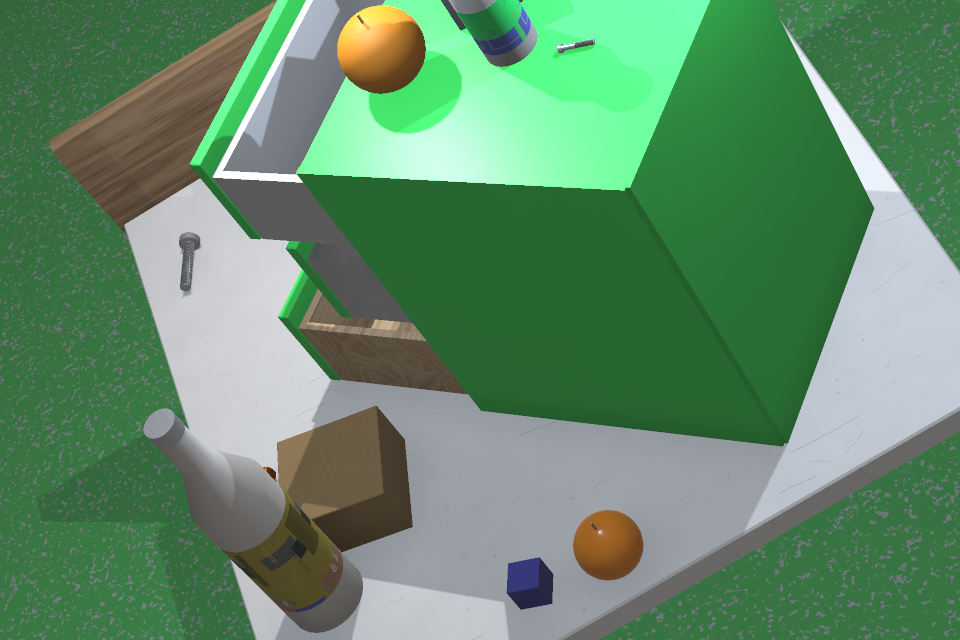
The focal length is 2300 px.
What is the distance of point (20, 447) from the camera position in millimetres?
3501

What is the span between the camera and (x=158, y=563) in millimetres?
3235

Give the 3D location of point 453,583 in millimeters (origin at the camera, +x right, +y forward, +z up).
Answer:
(-24, 2091, -239)

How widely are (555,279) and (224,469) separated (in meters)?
0.330

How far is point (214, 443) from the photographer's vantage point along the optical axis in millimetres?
2328

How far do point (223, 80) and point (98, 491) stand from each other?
1.025 m

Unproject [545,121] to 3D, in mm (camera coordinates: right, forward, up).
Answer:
(52, 1843, 159)

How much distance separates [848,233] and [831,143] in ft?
0.303

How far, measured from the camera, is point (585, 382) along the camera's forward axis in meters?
2.062

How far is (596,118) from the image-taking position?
1.819 meters

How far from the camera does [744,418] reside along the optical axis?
2004 millimetres

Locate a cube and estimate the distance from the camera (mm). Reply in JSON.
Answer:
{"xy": [530, 583], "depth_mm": 2015}

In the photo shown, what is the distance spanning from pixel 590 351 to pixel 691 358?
102 millimetres

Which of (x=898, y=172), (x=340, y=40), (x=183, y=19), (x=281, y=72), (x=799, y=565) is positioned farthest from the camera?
(x=183, y=19)

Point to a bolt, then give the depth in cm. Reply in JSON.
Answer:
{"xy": [574, 45], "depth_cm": 187.2}

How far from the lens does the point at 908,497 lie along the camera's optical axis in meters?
2.764

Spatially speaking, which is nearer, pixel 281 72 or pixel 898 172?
pixel 281 72

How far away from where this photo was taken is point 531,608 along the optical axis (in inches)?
80.20

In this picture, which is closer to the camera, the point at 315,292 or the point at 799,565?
the point at 315,292
